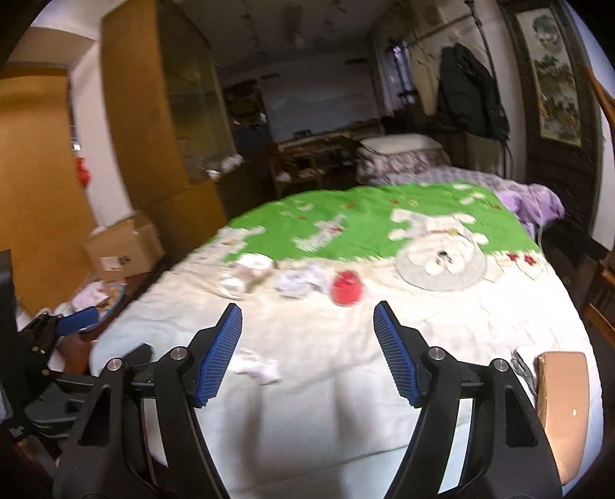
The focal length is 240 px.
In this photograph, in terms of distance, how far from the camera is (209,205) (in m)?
1.063

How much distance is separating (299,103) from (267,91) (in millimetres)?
603

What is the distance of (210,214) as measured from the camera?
1.081 metres

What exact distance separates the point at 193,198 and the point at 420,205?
3.213 feet

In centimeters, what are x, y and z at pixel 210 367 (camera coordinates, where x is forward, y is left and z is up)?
(7.4, 3.7, -4.5)

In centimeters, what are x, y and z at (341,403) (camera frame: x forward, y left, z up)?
(20.2, -3.3, -16.1)

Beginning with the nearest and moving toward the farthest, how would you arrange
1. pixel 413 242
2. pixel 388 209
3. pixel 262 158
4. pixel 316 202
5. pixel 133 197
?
pixel 413 242, pixel 388 209, pixel 316 202, pixel 133 197, pixel 262 158

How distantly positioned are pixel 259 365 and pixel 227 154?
1855 mm

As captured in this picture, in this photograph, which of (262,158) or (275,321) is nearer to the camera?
(275,321)

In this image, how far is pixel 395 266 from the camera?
386 millimetres

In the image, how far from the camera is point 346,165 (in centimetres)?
335.3

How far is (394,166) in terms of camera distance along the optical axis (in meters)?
1.791

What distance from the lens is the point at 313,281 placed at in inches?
14.04

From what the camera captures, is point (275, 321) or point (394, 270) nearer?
point (275, 321)

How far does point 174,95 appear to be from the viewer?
89.3 cm

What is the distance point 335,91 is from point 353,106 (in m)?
0.417

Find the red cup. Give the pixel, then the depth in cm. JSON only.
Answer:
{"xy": [347, 294], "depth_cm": 33.0}

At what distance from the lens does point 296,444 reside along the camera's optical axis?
0.168 m
